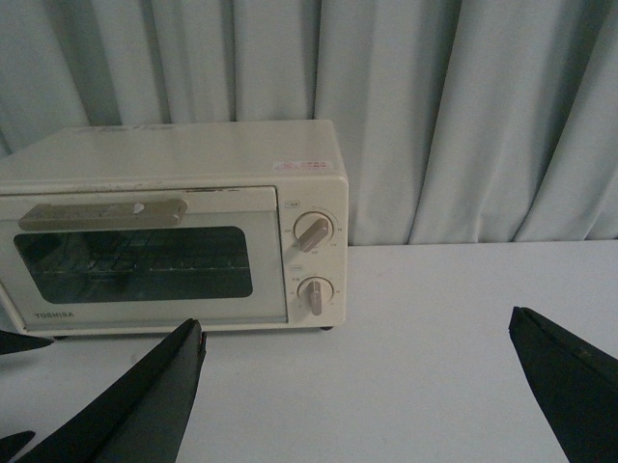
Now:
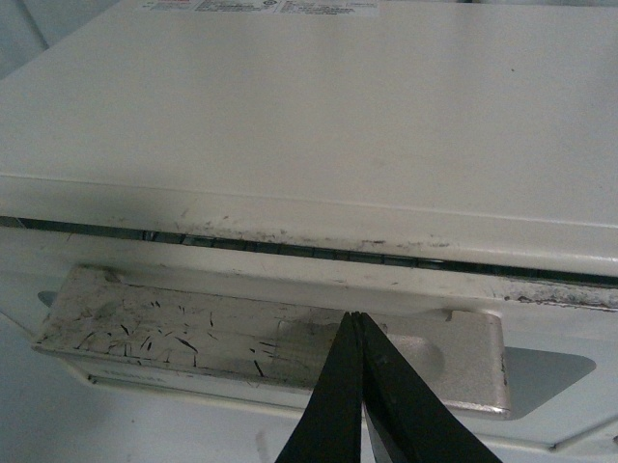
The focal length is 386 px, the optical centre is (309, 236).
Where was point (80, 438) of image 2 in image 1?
[17, 370]
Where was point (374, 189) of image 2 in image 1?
[143, 174]
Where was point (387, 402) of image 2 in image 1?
on the gripper
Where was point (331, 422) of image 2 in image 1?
on the gripper
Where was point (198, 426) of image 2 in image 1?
[96, 354]
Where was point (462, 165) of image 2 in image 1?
[177, 166]
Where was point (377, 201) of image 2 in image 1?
[143, 176]
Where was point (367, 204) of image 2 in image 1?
[139, 177]
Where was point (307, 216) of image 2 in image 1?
[118, 181]
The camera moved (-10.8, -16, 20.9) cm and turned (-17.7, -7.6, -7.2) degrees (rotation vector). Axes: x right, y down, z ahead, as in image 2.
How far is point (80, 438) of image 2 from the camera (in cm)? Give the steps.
Same point in image 1: (17, 370)
Lens distortion: small
With the camera's turn undone = (17, 370) rotated by (17.7, 7.6, 7.2) degrees = (95, 211)
Disparity in y = 211 - 438 = -227 px
Pixels from centre = 211 - 236 = -25 px
Depth = (focal length · move down - pixels from centre · move ahead) / disparity = (386 · (-16) - (-25) · 20.9) / (-227) = (-6176 - (-522.5)) / (-227) = -5653.5 / (-227) = 24.9 cm
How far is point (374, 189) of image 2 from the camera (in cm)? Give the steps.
Same point in image 1: (143, 174)
Lens distortion: small
With the camera's turn undone = (143, 174) rotated by (17.7, 7.6, 7.2) degrees = (203, 28)
Disparity in x = 203 - 374 = -171 px
Pixels from centre = 203 - 309 = -106 px
Depth = (focal length · move right - pixels from centre · move ahead) / disparity = (386 · (-10.8) - (-106) · 20.9) / (-171) = (-4168.8 - (-2215.4)) / (-171) = -1953.4 / (-171) = 11.4 cm
